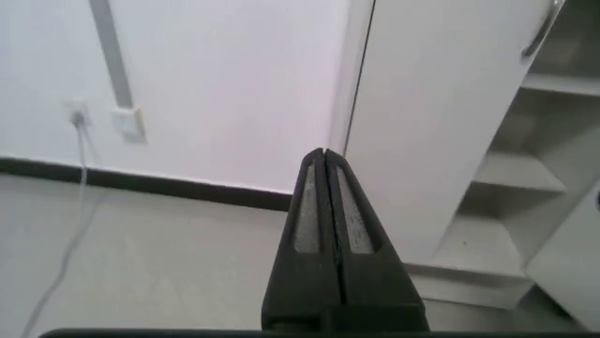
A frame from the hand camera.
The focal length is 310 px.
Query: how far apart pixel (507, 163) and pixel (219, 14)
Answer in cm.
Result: The distance is about 69.0 centimeters.
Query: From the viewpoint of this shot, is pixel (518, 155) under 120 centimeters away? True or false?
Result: True.
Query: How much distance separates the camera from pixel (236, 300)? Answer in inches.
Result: Roughly 27.3 inches from the viewpoint.
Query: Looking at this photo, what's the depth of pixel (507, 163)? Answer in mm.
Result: Roughly 656 millimeters from the viewpoint.
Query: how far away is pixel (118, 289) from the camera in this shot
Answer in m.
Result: The camera is 0.692 meters from pixel (118, 289).
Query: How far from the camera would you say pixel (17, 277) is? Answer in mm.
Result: Approximately 694 millimeters.
